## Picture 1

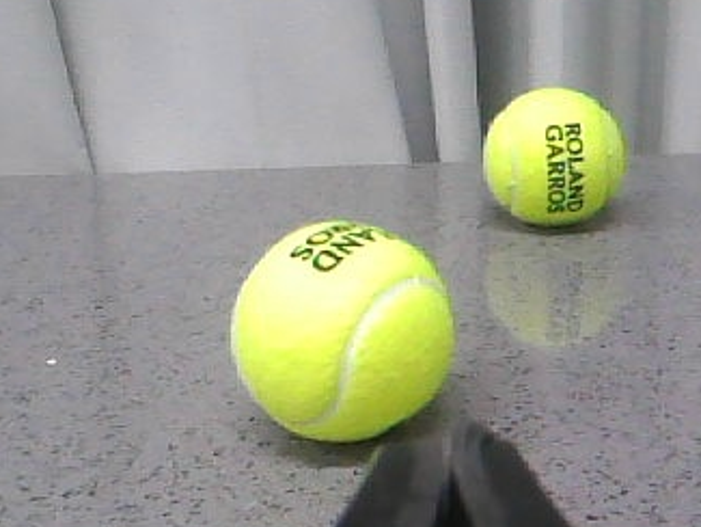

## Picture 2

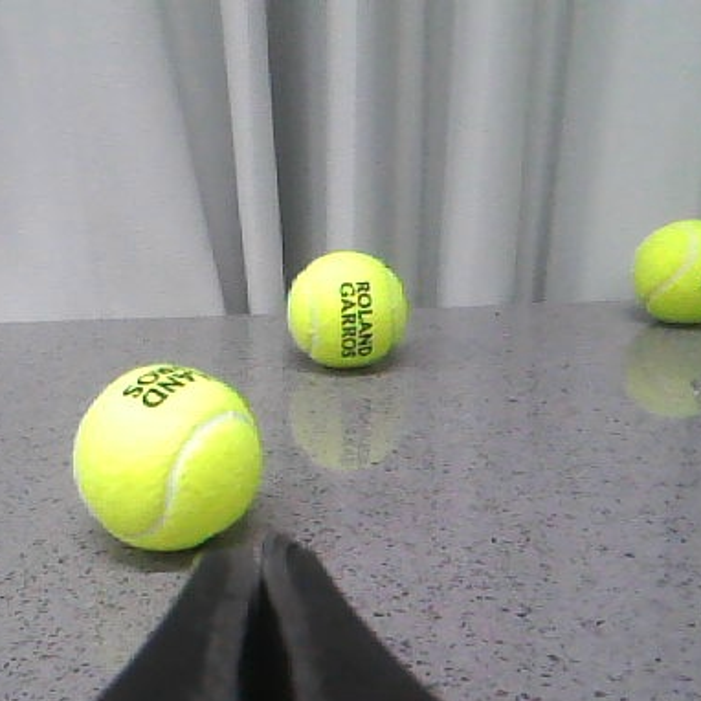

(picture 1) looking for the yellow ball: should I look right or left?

Right

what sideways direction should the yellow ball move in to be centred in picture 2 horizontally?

Right

